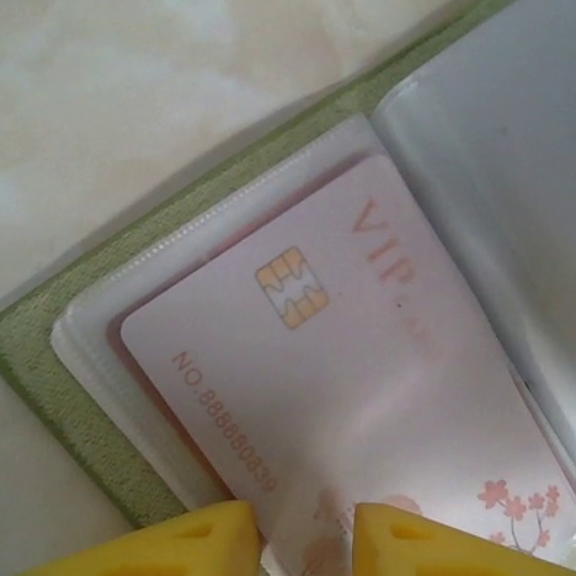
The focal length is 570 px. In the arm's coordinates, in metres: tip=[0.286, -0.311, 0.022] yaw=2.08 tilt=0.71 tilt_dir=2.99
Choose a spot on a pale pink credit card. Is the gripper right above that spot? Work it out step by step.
Pale pink credit card: at (335, 361)
Where the gripper would land: (300, 530)
Error right in the picture ≈ 0.004 m
Error up in the picture ≈ 0.028 m
Picture right, in the arm's axes = (cos(yaw), sin(yaw)) = (cos(2.08), sin(2.08)) = (-0.487, 0.873)
Picture up, in the arm's axes = (-sin(yaw), cos(yaw)) = (-0.873, -0.487)
Move = error right * picture right + error up * picture up = 0.004 * (-0.487, 0.873) + 0.028 * (-0.873, -0.487) = (-0.026, -0.010) m
Target = tip + move = (0.286, -0.311) + (-0.026, -0.010) = (0.260, -0.321) m
Distance to move = sqrt((-0.026)^2 + (-0.010)^2) = 0.028 m
Lined up (within 0.02 m)? 0.028 >= 0.02, so no
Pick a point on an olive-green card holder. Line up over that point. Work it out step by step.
Olive-green card holder: at (37, 368)
Where the gripper would land: (300, 530)
Error right in the picture ≈ -0.040 m
Error up in the picture ≈ 0.026 m
Picture right, in the arm's axes = (cos(yaw), sin(yaw)) = (cos(2.08), sin(2.08)) = (-0.487, 0.873)
Picture up, in the arm's axes = (-sin(yaw), cos(yaw)) = (-0.873, -0.487)
Move = error right * picture right + error up * picture up = -0.040 * (-0.487, 0.873) + 0.026 * (-0.873, -0.487) = (-0.003, -0.048) m
Target = tip + move = (0.286, -0.311) + (-0.003, -0.048) = (0.283, -0.359) m
Distance to move = sqrt((-0.003)^2 + (-0.048)^2) = 0.048 m
Lined up before moving (within 0.02 m)? 0.048 >= 0.02, so no
